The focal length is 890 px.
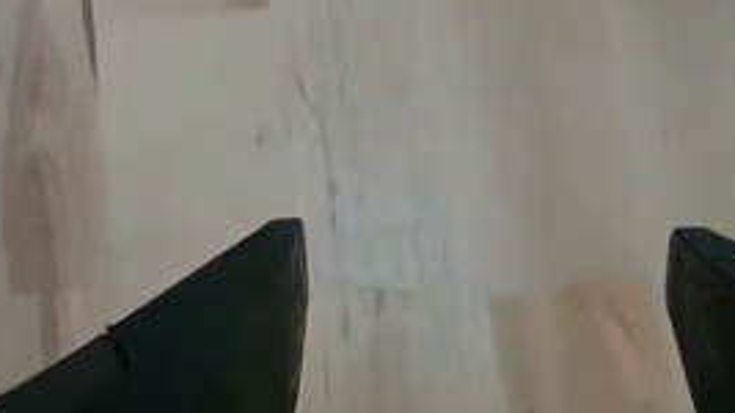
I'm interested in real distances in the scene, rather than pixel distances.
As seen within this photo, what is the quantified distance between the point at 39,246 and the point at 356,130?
78mm

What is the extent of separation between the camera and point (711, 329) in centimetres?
9.5

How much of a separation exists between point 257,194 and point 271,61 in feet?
0.109

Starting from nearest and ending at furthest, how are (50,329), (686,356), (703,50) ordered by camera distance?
(686,356) < (50,329) < (703,50)

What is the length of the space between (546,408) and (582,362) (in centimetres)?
1.4

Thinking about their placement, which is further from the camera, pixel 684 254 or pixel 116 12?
pixel 116 12

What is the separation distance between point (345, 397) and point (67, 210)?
0.254ft

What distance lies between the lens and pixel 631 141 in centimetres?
23.1

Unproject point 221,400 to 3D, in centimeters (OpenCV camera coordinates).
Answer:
(-1.2, 1.6, 7.7)

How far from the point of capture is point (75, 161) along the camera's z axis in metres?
0.213

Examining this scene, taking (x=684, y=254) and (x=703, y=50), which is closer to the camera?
(x=684, y=254)

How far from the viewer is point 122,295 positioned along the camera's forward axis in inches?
8.27

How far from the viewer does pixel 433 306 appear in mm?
219

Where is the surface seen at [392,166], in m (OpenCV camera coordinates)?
(0.006, -0.010, 0.222)

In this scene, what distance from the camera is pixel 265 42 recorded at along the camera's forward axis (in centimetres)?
22.2

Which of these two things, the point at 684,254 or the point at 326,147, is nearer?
the point at 684,254

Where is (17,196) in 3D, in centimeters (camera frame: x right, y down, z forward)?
(-8.0, -0.3, 21.0)

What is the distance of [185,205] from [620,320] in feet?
0.362

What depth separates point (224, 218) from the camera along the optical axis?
0.215 metres

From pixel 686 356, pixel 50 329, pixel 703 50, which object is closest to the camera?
pixel 686 356

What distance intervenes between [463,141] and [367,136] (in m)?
0.025

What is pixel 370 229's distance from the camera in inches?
8.63

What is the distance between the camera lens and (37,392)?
69mm
